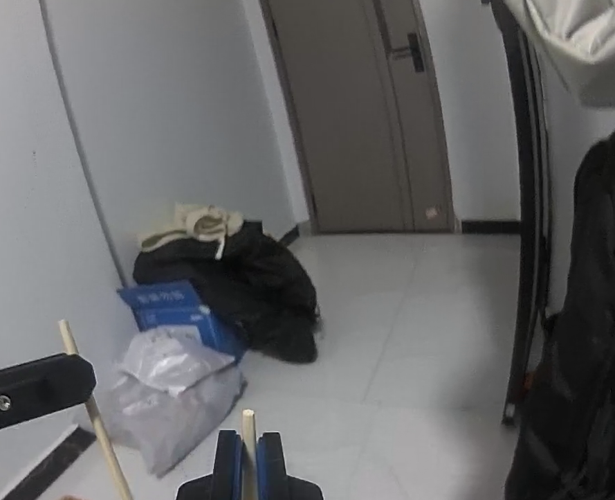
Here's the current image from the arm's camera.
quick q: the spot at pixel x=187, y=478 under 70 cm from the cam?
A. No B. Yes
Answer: A. No
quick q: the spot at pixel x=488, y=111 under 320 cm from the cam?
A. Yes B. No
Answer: A. Yes
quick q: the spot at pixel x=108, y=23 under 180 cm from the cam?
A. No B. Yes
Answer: B. Yes
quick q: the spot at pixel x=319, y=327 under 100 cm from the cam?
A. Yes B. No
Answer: B. No
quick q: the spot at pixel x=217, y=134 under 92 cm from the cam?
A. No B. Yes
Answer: A. No
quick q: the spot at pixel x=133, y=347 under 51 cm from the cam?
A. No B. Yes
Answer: A. No
